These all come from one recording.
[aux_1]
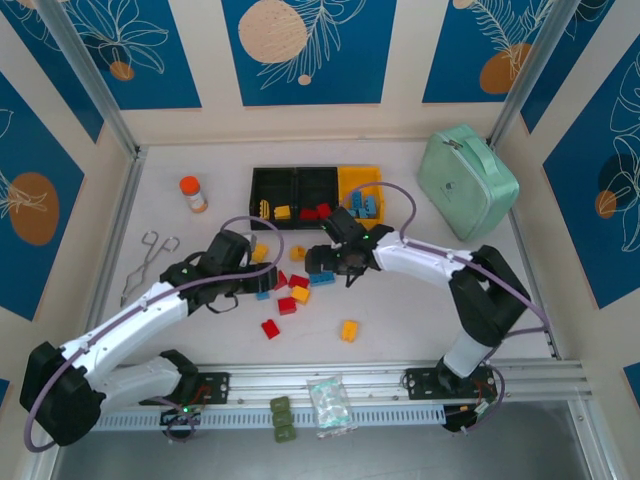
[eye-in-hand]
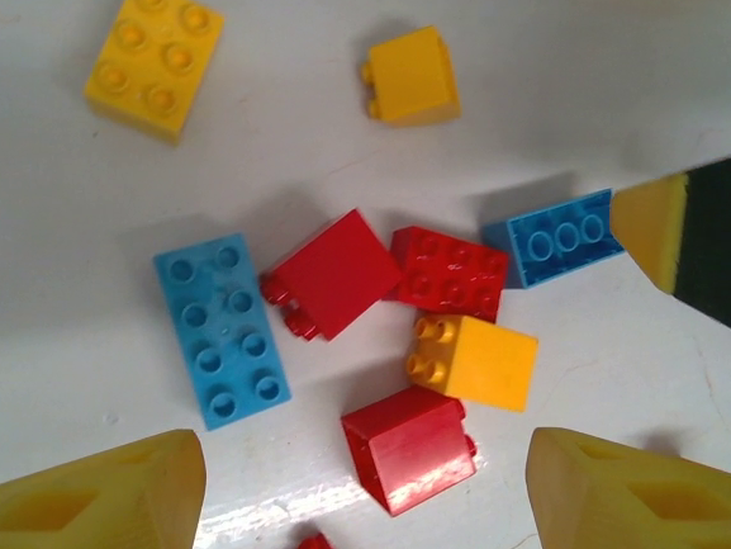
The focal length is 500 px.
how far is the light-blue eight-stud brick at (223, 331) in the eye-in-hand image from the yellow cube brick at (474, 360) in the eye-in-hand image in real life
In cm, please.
9.6 cm

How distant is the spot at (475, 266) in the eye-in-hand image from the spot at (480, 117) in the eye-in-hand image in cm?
7.8 cm

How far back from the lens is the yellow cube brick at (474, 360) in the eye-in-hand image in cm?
19.5 cm

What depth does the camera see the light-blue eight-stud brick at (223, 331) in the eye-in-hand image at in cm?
17.3 cm

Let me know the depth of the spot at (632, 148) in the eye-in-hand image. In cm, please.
27.6 cm

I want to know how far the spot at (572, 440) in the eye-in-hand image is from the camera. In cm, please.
8.4 cm

